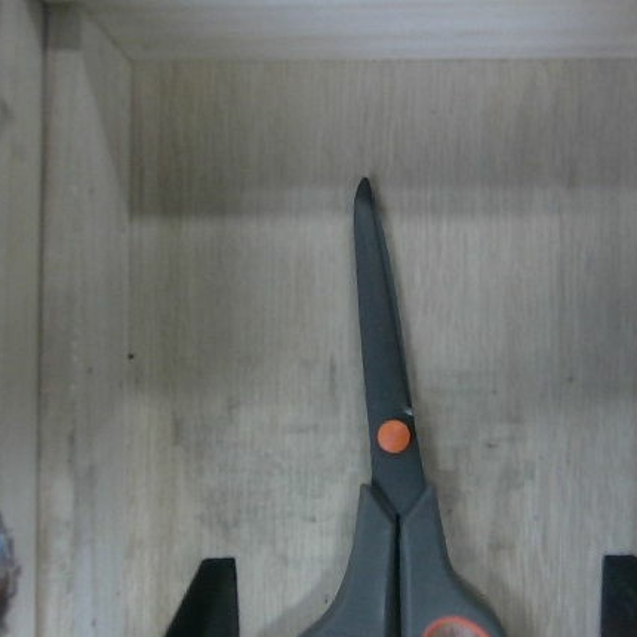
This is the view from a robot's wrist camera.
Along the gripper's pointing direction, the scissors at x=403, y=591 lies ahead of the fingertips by 4.4 cm.
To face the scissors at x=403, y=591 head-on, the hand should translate 0.0 cm to the left and 2.5 cm down.
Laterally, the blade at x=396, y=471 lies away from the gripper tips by 0.2 cm to the left.
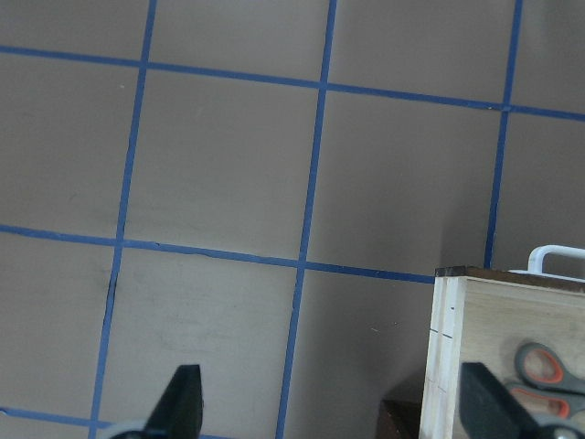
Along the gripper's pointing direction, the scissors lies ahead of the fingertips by 25.1 cm.
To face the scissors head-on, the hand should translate 24.8 cm to the right and 14.1 cm down.
